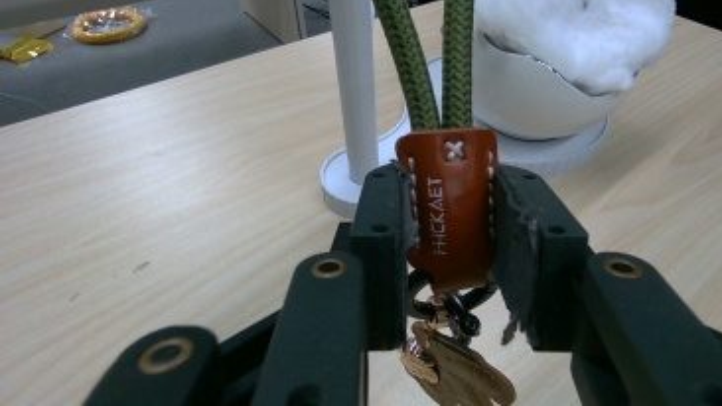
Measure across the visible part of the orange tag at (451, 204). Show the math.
Actual size ≈ 3.5 cm
Edges: (445, 131), (458, 288)
Size in the image = √((458 − 445)² + (288 − 131)²) = 158 px
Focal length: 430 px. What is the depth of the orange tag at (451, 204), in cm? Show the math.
Distance = focal length × actual size ÷ size in the image = 430 × 3.5 ÷ 158 = 9.5 cm
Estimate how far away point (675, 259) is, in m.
0.258
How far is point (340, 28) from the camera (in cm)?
21.0
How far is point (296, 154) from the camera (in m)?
0.316
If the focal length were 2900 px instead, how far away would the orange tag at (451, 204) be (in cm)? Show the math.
Distance = focal length × actual size ÷ size in the image = 2900 × 3.5 ÷ 158 = 64.2 cm
